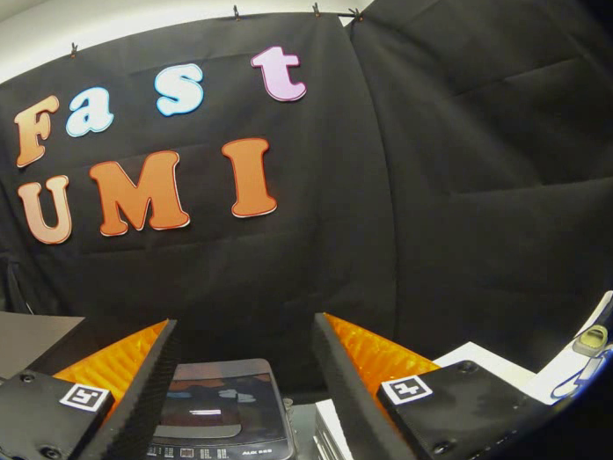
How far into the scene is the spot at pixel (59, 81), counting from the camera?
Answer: 70.6cm.
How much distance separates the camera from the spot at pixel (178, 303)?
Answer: 102.5cm.
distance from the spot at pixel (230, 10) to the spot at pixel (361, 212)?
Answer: 121.2cm.
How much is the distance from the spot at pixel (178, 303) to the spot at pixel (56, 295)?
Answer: 64.1cm.
